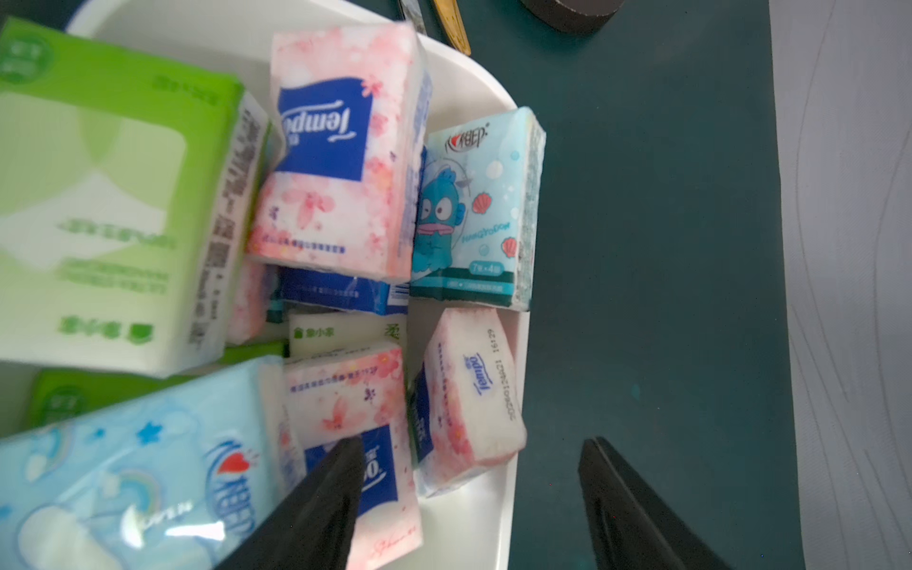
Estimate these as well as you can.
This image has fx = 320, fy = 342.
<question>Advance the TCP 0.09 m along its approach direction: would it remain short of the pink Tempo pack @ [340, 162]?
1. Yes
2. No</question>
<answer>2</answer>
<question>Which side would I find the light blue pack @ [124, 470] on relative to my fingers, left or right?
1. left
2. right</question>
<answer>1</answer>
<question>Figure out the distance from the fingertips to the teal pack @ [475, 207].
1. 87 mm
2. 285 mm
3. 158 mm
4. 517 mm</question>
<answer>1</answer>
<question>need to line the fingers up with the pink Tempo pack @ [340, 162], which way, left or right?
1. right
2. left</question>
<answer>2</answer>
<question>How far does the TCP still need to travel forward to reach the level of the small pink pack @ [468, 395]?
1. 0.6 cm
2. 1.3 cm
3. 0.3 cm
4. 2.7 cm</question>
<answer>4</answer>
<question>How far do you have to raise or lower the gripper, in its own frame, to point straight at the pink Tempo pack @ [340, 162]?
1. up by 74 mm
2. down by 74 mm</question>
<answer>1</answer>
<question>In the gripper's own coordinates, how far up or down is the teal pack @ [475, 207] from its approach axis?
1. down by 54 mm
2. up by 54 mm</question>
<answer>2</answer>
